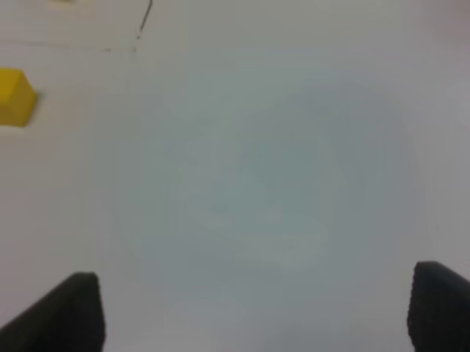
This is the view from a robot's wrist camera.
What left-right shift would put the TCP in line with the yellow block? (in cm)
Left by 19.2 cm.

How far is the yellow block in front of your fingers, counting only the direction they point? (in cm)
About 30.8 cm.

